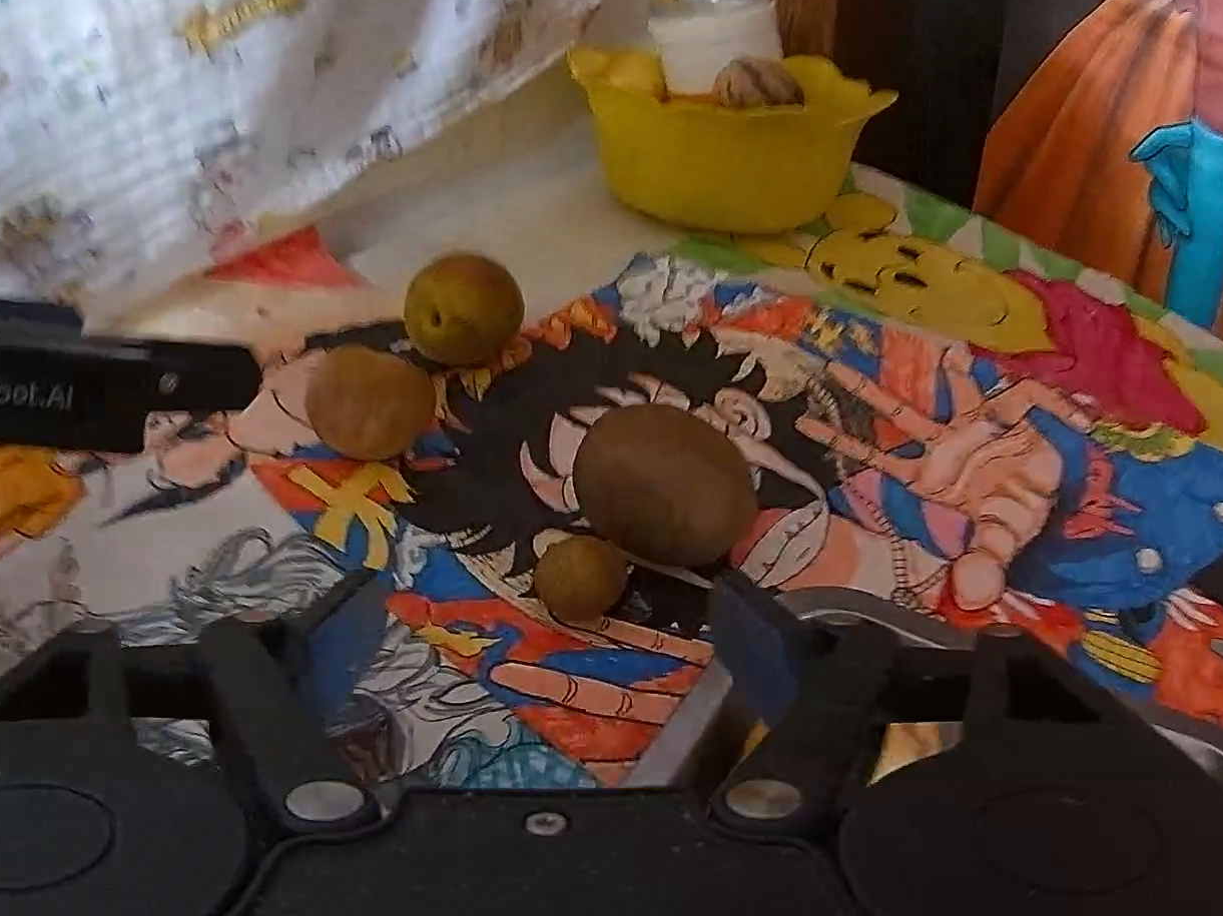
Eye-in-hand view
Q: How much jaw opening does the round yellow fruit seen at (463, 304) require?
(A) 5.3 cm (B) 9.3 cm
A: A
